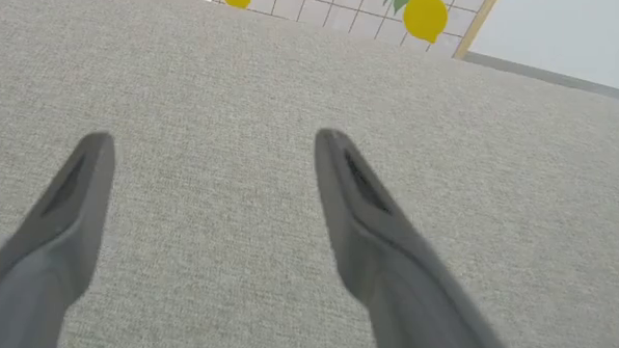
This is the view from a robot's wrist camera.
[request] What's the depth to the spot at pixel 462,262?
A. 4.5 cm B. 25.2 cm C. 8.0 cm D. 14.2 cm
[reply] B
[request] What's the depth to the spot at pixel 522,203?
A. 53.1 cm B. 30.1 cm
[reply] B
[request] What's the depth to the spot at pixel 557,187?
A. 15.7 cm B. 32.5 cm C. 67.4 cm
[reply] B
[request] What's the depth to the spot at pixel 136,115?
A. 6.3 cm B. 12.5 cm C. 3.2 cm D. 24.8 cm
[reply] D
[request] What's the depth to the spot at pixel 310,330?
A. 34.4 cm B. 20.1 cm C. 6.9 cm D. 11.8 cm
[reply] B
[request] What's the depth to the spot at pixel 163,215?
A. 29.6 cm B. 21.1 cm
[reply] B
